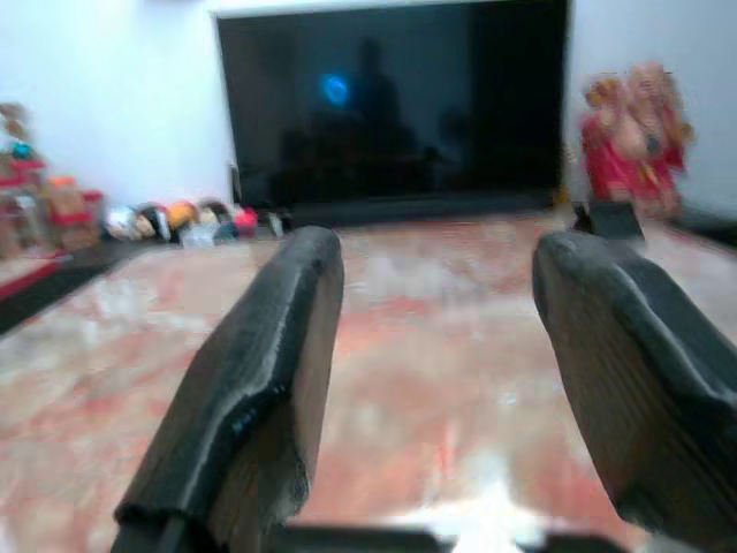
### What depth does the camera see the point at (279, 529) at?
around 67 millimetres

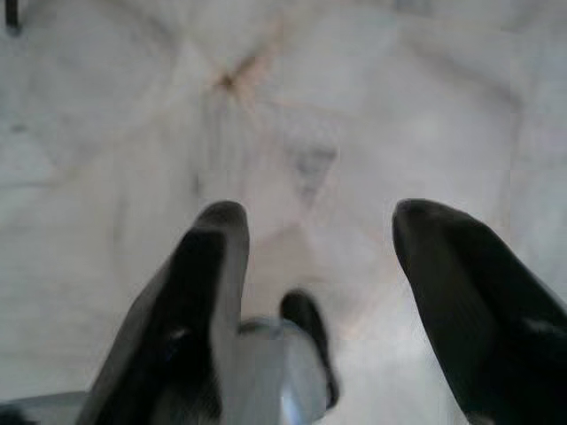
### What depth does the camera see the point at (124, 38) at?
around 824 millimetres

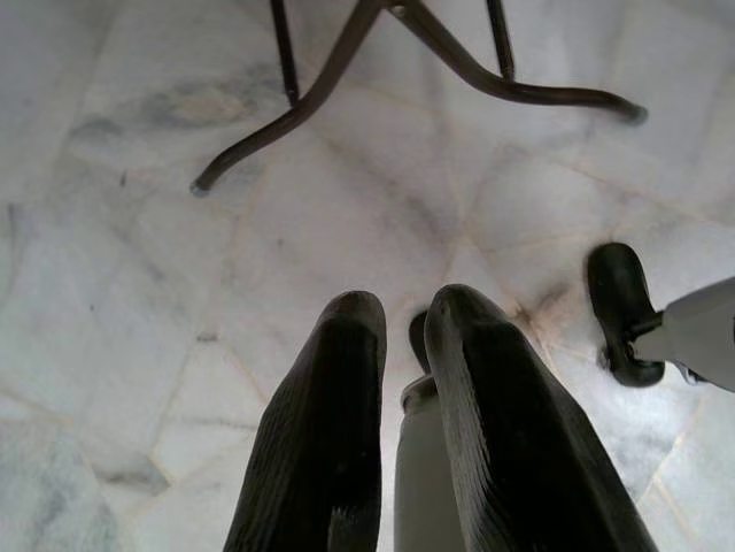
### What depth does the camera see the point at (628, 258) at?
around 609 millimetres

